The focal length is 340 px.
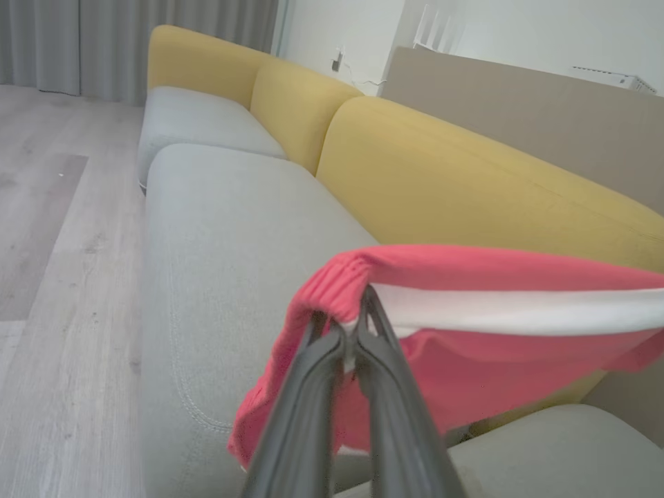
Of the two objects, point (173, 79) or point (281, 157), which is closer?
point (281, 157)

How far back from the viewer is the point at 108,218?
130.8 centimetres

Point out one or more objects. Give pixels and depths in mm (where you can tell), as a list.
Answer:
- garment [492, 366]
- grey sofa seat [228, 242]: 693 mm

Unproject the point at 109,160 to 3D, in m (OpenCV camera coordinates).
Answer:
(-1.149, -0.460, 1.785)

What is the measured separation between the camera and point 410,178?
0.926 m

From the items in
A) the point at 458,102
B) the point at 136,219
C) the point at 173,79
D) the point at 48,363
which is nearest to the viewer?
the point at 48,363

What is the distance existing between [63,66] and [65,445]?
3.042 meters

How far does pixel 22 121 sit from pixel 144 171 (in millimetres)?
1241

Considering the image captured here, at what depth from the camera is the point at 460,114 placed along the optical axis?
1187 mm

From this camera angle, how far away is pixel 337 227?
2.994 ft

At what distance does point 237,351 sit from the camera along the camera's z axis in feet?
1.517

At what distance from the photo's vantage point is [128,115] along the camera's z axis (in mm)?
2580

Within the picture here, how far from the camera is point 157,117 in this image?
4.781 ft

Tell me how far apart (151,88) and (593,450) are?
2701 millimetres

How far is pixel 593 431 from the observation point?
0.497 m

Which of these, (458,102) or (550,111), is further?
(458,102)

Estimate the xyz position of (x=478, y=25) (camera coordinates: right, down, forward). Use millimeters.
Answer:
(619, -943, 1410)

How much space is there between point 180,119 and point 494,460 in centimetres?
160.8
